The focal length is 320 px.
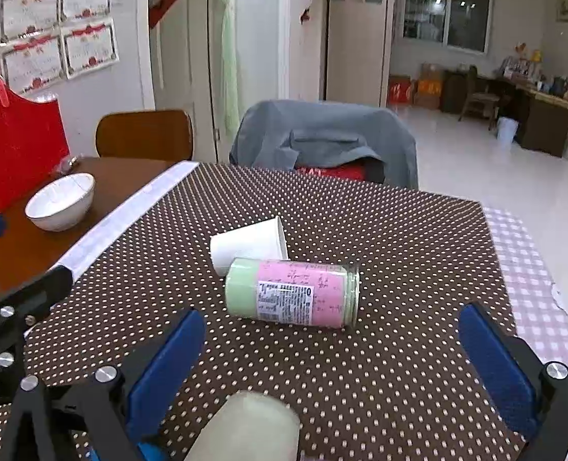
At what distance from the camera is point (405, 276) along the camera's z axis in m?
0.386

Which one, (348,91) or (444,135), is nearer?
(444,135)

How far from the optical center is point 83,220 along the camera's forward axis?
53.4cm

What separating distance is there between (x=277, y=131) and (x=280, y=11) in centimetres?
157.0

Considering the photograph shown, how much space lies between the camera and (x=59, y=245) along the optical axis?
471 mm

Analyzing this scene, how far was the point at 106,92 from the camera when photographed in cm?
110.9

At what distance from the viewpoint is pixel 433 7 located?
3365 mm

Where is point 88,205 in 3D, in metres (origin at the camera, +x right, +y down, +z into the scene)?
(-0.389, -0.044, 0.535)

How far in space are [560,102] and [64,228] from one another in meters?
4.211

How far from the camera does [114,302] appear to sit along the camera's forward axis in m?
0.367

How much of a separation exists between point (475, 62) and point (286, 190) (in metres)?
4.769

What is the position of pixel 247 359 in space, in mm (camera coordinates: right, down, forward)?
(-41, 131, 304)

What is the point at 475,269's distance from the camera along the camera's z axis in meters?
0.375

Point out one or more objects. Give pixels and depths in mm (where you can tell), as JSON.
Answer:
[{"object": "grey jacket", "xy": [324, 142], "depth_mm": 822}, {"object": "red bag", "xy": [5, 157]}, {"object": "white bowl", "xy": [60, 200], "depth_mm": 550}, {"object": "cup", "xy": [248, 243], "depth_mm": 370}, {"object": "bottle", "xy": [293, 292], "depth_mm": 300}]

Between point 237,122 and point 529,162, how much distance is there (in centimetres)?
292.0

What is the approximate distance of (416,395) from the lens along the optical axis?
25.2 cm

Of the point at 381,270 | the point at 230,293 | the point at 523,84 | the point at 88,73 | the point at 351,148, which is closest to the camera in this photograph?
the point at 230,293

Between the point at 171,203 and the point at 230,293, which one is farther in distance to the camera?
the point at 171,203
